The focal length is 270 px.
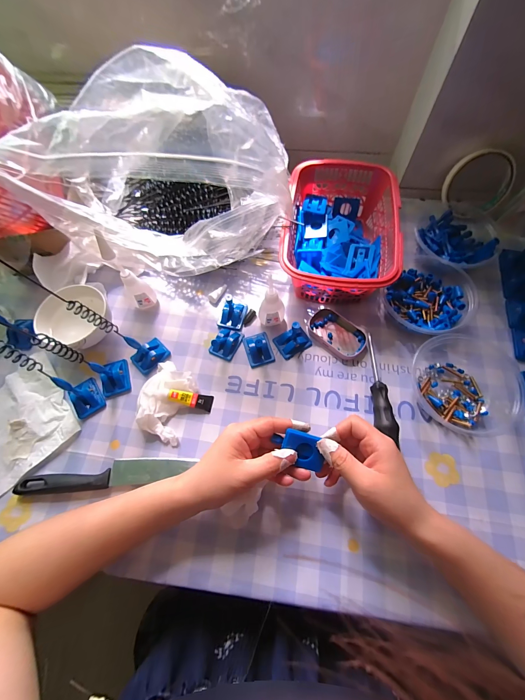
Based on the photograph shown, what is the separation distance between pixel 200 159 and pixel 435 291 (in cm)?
32.5

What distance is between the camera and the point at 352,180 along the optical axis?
422 millimetres

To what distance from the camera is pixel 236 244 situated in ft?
1.015

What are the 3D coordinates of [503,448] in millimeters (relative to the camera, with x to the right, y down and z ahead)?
(275, 113, 305)

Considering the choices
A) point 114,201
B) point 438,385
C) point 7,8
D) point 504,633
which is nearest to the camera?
point 504,633

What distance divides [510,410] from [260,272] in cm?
37.0

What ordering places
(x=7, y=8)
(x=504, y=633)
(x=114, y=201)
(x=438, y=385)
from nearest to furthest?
1. (x=504, y=633)
2. (x=438, y=385)
3. (x=114, y=201)
4. (x=7, y=8)

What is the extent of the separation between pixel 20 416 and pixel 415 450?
1.565 ft

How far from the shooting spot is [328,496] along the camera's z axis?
0.294m

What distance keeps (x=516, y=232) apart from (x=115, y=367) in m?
0.637

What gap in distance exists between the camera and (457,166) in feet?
1.390

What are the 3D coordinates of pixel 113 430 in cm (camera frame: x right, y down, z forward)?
(-18.4, 10.0, 33.5)

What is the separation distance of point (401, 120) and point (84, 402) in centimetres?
64.3

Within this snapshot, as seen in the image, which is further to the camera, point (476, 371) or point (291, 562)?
point (476, 371)

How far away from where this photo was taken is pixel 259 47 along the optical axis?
0.488 metres

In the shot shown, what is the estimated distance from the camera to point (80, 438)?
332 millimetres

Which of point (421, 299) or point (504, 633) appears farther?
point (421, 299)

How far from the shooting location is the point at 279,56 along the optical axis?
1.556ft

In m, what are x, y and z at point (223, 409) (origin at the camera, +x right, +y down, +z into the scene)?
(-0.049, 0.075, 0.341)

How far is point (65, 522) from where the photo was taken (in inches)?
9.46

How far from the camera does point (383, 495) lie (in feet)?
0.742

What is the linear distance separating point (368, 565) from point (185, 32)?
86.4 centimetres

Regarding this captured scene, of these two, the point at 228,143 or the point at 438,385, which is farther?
the point at 438,385
